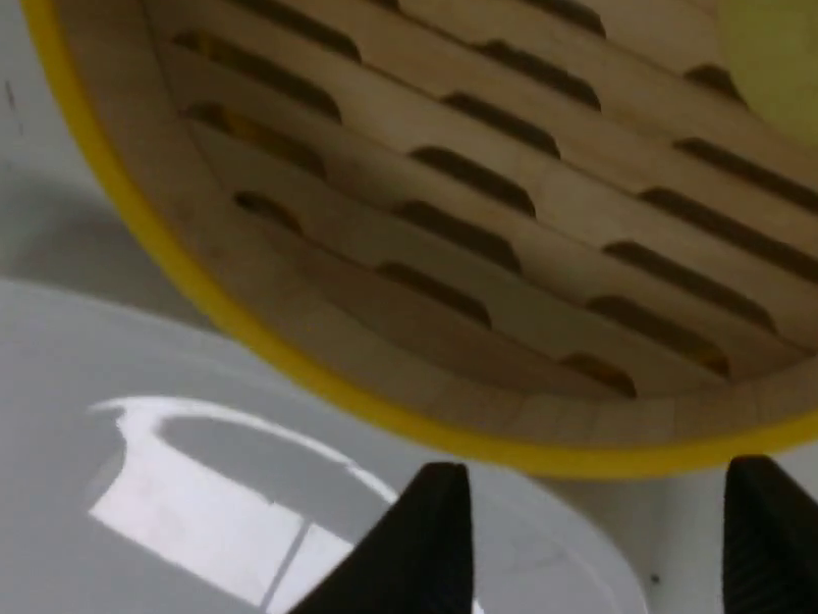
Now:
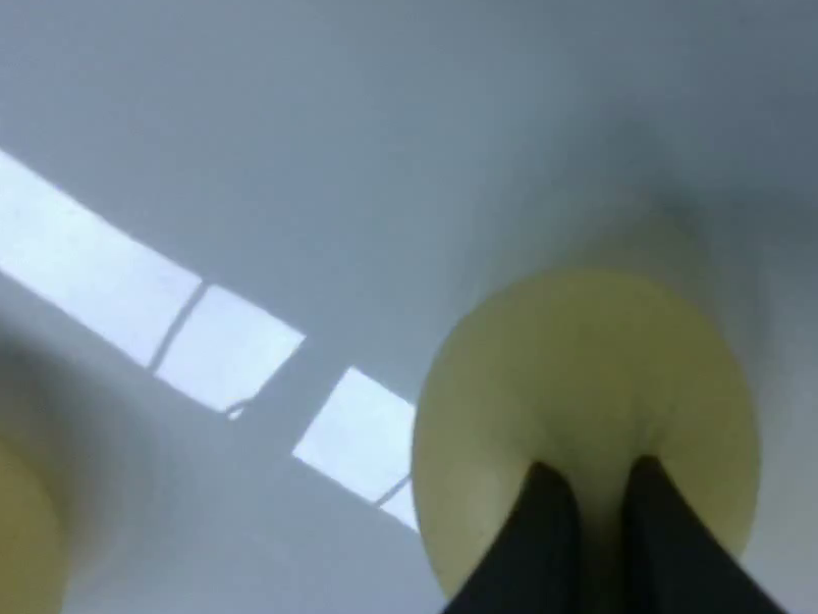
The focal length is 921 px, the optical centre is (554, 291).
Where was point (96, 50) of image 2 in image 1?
[167, 587]
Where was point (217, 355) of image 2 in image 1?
out of view
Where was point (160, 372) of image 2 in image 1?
out of view
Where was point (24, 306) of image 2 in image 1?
out of view
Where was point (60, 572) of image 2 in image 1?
out of view
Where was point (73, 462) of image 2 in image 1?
out of view
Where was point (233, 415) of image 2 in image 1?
out of view
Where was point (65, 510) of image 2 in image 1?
out of view
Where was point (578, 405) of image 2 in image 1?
out of view
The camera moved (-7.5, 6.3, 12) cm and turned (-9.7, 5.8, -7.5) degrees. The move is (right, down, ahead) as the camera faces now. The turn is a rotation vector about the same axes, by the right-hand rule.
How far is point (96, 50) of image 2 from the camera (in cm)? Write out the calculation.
In image 1: (167, 587)
Lens distortion: small
Corrected for the turn = (167, 587) rotated by (9.7, -5.8, 7.5) degrees = (42, 374)
Shift in y = 374 − 50 = 324 px
Pixels from centre = 374 − 291 = 83 px
Depth = (focal length × move down − pixels from centre × move ahead) / shift = (921 × 6.3 − 83 × 12) / 324 = (5802.3 − 996) / 324 = 4806.3 / 324 = 14.8 cm
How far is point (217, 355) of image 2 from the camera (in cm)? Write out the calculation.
In image 1: out of view, so can't triangulate
Depth by eye ≈ 16.3 cm
